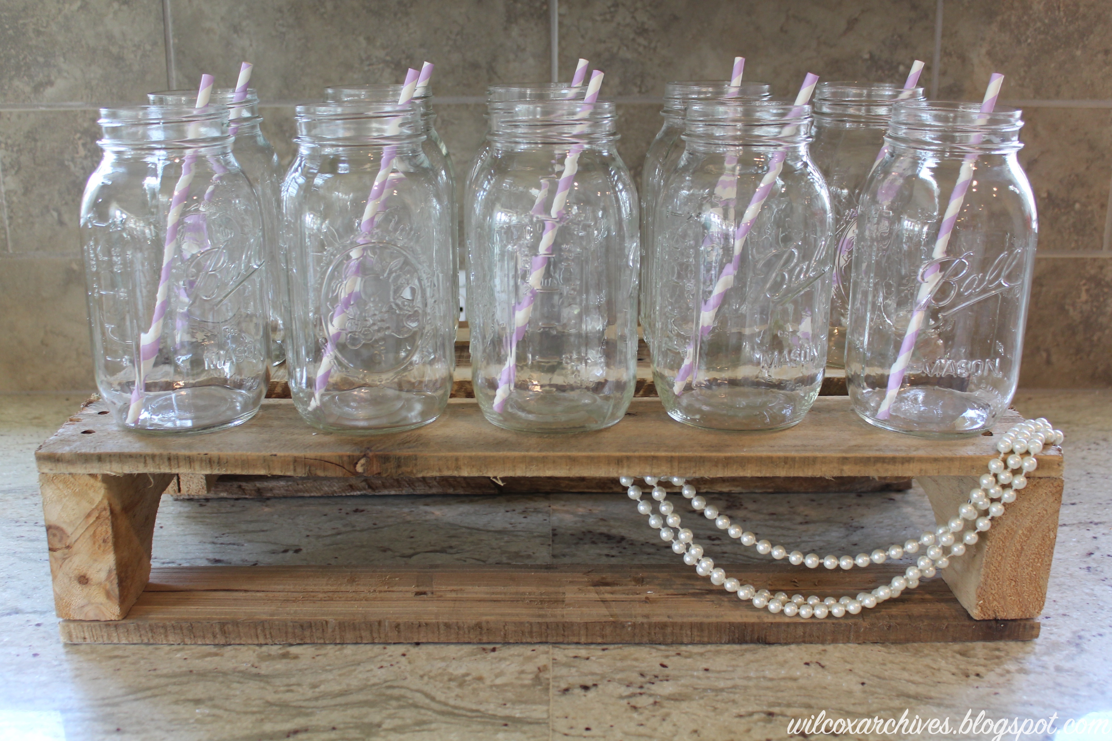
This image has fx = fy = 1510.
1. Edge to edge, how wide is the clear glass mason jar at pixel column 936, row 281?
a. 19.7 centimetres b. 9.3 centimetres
b. 9.3 centimetres
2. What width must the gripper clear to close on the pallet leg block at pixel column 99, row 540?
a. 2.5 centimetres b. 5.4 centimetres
b. 5.4 centimetres
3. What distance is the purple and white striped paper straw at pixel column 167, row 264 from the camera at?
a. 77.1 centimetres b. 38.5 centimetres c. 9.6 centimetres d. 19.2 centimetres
a. 77.1 centimetres
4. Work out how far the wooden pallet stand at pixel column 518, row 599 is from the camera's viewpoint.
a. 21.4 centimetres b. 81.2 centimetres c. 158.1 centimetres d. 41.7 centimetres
b. 81.2 centimetres
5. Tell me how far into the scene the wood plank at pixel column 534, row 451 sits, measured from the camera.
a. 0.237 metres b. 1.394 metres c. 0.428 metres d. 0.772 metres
d. 0.772 metres
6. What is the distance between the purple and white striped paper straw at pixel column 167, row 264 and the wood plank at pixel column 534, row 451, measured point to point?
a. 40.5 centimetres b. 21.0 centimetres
b. 21.0 centimetres
